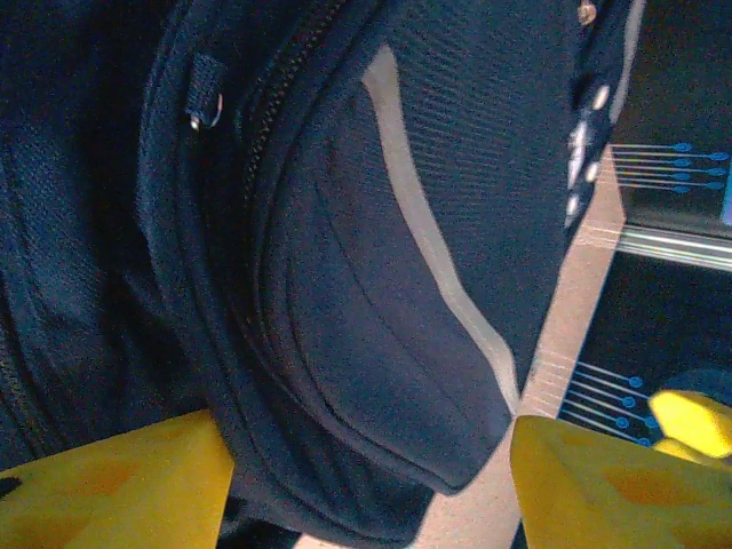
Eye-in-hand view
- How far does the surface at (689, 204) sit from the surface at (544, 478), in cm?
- About 78.8cm.
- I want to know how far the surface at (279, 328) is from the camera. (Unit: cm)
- Estimated at 8.8cm.
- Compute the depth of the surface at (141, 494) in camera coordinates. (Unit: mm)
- Maybe 61mm.
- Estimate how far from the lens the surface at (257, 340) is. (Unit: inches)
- About 3.6in from the camera.
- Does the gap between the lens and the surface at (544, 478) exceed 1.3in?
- Yes
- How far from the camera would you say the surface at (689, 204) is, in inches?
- 27.1in or so.
